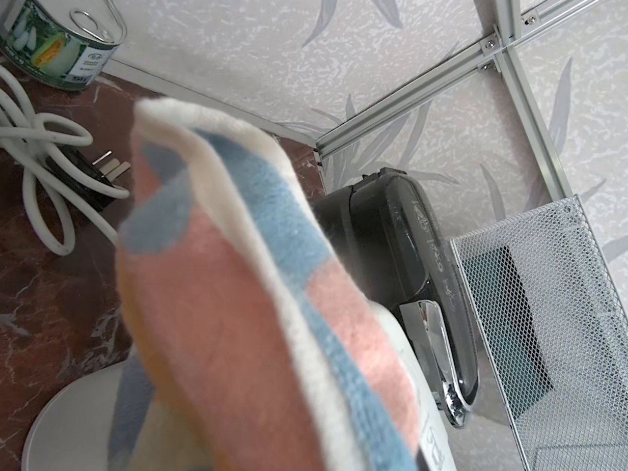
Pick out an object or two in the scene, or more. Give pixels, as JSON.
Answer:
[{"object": "cloth", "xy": [247, 329]}]

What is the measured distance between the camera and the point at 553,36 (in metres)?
0.52

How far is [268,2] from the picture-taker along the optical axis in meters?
0.40

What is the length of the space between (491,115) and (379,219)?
44.3cm

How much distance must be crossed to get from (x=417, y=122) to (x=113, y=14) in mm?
498

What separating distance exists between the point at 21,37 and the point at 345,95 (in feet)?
1.45

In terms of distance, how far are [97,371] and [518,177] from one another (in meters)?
0.61

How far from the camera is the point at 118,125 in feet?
1.21

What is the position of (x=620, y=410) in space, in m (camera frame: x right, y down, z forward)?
(0.447, 0.239, 0.452)

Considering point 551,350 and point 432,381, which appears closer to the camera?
point 432,381

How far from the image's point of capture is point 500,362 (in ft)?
1.55

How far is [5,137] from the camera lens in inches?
10.08

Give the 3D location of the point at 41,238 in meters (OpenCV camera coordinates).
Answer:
(-0.195, 0.002, 0.274)

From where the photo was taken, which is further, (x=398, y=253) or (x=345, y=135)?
(x=345, y=135)

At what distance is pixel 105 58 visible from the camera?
326mm

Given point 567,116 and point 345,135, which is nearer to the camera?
point 567,116

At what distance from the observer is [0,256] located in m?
0.27

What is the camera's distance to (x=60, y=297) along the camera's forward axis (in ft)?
0.94
